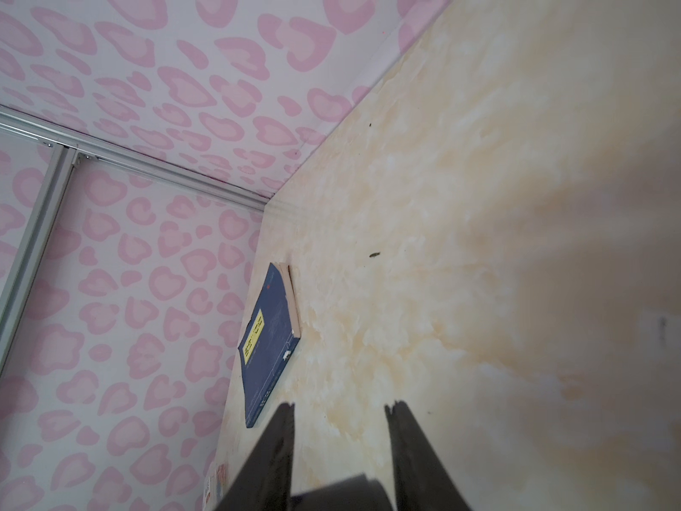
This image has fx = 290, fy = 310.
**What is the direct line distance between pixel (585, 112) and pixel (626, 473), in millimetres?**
My estimate is 121 millimetres.

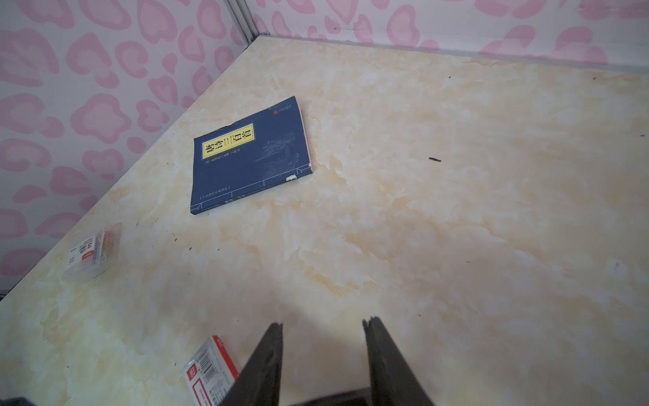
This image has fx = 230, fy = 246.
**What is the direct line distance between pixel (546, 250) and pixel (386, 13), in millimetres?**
My estimate is 389 millimetres.

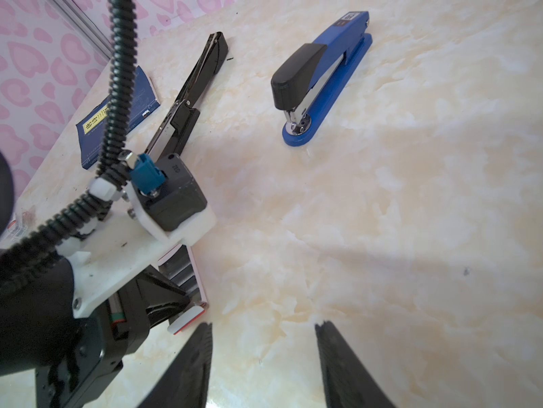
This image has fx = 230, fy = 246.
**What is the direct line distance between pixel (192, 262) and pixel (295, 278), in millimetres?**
My estimate is 110 millimetres.

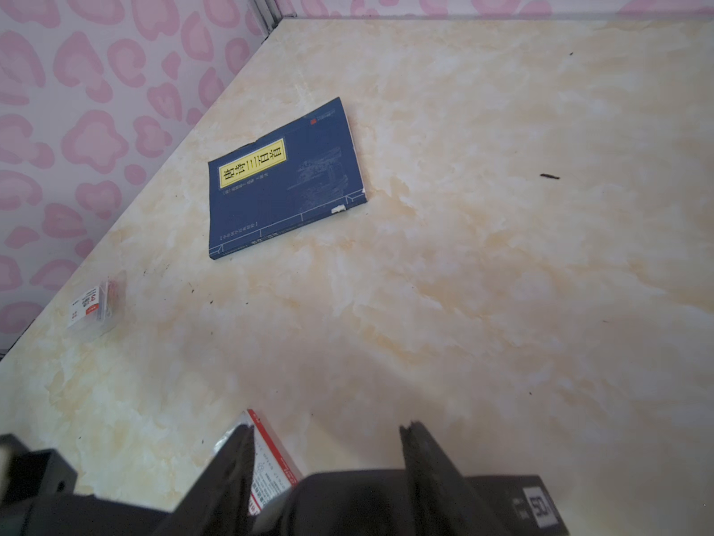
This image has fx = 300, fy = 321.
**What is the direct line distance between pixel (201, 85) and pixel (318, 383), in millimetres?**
My estimate is 558 millimetres.

